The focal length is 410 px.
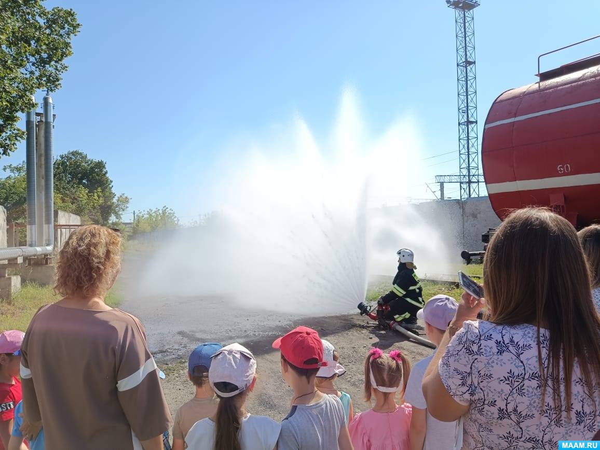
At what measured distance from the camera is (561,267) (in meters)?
1.57

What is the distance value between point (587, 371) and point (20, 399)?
334 centimetres

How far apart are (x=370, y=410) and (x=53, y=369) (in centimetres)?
187

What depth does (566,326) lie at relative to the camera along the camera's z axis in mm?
1506

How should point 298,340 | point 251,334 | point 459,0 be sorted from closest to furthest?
1. point 298,340
2. point 251,334
3. point 459,0

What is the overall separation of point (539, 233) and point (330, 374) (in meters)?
1.74

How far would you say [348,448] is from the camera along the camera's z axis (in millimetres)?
2291

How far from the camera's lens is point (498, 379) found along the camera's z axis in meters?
1.49

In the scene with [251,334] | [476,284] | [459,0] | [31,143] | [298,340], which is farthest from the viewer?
[459,0]

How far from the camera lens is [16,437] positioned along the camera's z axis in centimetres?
247

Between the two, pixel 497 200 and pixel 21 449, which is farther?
pixel 497 200

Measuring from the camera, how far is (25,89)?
1121 cm

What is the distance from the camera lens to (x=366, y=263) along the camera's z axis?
36.9 feet

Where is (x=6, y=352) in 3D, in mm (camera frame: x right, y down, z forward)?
(-1992, 865, 2807)

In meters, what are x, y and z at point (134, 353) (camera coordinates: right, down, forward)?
(-0.81, 0.64, 2.04)

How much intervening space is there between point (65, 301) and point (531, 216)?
2.23 m

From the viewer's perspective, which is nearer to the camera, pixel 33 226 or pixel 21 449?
pixel 21 449

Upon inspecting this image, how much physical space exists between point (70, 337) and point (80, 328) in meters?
0.06

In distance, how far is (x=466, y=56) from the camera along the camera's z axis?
34.7 metres

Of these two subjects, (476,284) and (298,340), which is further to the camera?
(298,340)

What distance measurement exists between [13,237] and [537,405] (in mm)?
20477

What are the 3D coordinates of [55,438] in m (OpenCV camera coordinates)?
(-1.21, 1.06, 2.04)

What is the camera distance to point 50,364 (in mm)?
2035
